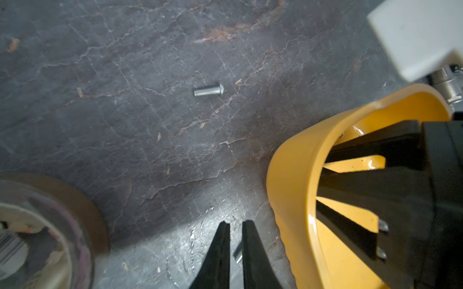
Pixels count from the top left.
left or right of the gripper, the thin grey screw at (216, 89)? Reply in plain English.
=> Pretty sure it's left.
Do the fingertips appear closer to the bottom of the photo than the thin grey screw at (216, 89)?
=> Yes.
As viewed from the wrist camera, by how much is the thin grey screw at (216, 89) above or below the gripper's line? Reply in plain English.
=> Jog 6.3 cm up.
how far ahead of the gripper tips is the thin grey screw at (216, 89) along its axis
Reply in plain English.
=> About 7.6 cm, forward only.
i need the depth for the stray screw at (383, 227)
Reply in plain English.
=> I'd say 8.4 cm.
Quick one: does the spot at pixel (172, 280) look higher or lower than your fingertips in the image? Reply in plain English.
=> In the image, the spot at pixel (172, 280) appears lower than the fingertips.
